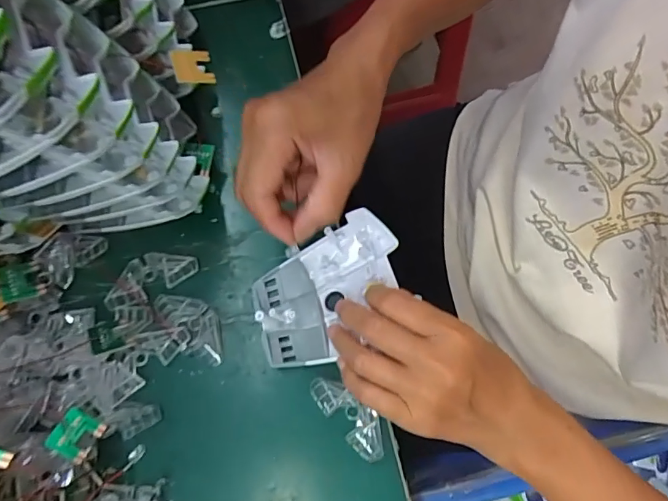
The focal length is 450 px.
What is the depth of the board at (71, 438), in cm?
28.3
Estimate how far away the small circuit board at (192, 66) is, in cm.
30.8
